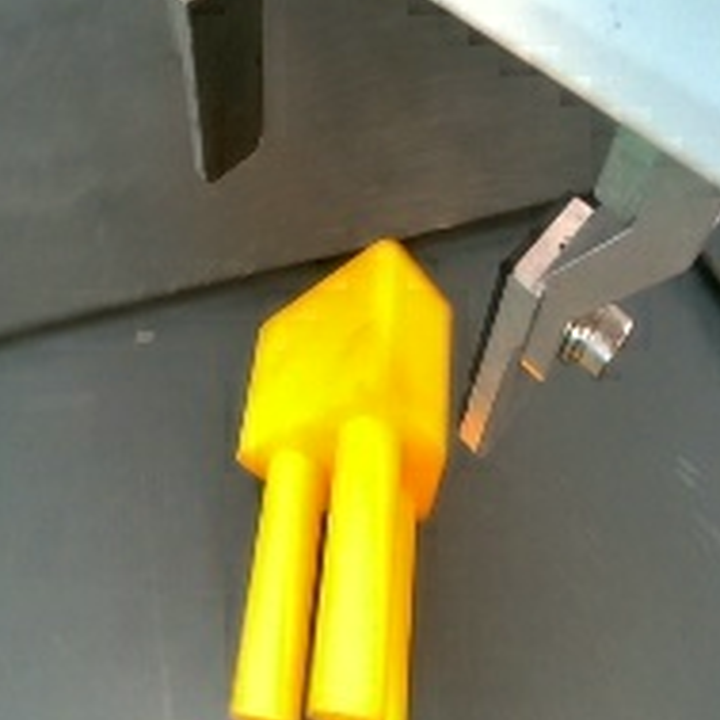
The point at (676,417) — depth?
24.5 cm

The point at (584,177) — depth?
29.3 cm

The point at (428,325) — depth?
18.4 cm

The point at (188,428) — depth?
22.6 cm

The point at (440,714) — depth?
18.3 cm

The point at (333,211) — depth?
26.2 cm

